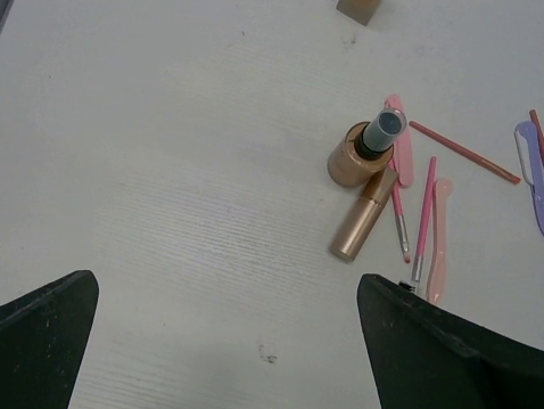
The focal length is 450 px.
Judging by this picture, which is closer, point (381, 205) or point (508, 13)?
point (381, 205)

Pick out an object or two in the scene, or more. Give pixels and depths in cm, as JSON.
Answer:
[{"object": "thin reddish pencil", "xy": [464, 153], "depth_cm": 38.0}, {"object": "flat pale-pink stick", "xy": [438, 244], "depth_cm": 36.3}, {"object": "rose-gold tube", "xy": [360, 221], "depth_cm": 34.2}]

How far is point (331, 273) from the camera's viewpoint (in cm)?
34.8

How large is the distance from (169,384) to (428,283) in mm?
215

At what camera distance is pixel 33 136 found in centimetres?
34.4

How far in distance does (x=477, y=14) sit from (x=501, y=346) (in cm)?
40.7

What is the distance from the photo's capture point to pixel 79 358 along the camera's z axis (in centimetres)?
13.0

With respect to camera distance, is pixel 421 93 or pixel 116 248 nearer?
pixel 116 248

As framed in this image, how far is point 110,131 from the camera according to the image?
352 millimetres

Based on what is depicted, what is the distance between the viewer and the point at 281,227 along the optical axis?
1.153 ft

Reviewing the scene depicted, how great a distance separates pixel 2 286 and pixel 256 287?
0.628 feet

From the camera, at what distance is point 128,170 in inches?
13.65

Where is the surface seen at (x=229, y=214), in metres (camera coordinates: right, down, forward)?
(-0.034, 0.008, 0.349)

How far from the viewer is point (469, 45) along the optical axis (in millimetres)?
407

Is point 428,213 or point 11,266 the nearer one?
point 11,266

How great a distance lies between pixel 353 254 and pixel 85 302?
0.236 metres

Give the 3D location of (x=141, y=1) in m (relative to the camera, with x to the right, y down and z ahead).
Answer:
(-0.111, -0.172, 0.380)

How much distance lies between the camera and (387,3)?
40.6cm
